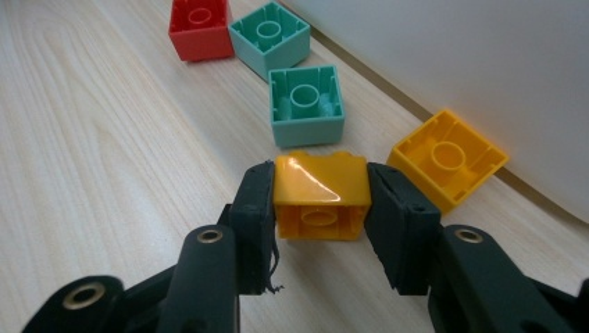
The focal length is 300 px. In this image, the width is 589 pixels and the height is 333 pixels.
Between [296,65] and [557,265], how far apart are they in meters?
0.15

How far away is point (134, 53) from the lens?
0.19m

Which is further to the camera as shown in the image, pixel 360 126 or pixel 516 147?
pixel 360 126

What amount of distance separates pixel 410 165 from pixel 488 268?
61 mm

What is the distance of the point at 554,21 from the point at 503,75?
22mm

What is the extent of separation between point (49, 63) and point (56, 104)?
3.8 centimetres

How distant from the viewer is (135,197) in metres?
0.14

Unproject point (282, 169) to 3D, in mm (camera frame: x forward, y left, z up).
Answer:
(95, 4, -1)

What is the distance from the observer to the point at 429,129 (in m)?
0.13

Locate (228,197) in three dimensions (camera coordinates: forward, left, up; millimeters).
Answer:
(136, 29, -14)

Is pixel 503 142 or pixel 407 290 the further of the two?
pixel 503 142

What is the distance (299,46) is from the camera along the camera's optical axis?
6.33 inches

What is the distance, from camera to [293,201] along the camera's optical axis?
0.294 feet

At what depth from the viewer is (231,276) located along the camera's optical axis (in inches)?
2.23

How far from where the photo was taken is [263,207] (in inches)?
2.92

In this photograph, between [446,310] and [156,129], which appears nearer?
[446,310]

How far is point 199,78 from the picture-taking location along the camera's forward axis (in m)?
0.17
